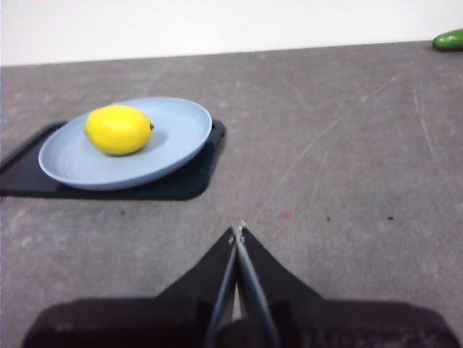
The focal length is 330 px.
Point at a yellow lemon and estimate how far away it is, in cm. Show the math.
Pixel: (117, 130)
Edge pixels: (84, 130), (152, 130)
Apparent size = 152 - 84 = 68 px
Real size ~ 7.4 cm
Depth = focal length * real size / apparent size = 330 * 7.4 / 68 = 35.9 cm
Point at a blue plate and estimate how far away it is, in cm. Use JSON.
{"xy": [174, 141], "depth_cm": 40.6}
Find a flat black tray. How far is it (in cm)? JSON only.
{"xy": [22, 175], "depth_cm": 38.5}
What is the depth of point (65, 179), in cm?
32.5
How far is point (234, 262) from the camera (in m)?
0.11
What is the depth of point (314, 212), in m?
0.30
